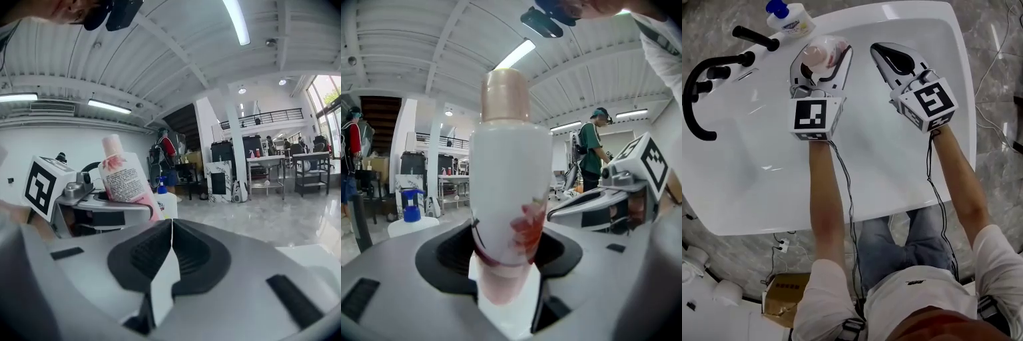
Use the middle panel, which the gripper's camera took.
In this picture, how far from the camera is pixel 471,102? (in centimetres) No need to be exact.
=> Roughly 256 cm.
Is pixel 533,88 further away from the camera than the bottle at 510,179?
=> Yes
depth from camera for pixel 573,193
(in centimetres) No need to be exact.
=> I'd estimate 265 cm.
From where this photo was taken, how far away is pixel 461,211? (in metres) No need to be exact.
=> About 2.07 m.
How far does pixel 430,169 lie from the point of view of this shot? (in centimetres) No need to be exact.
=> 178 cm from the camera.
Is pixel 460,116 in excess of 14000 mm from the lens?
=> No
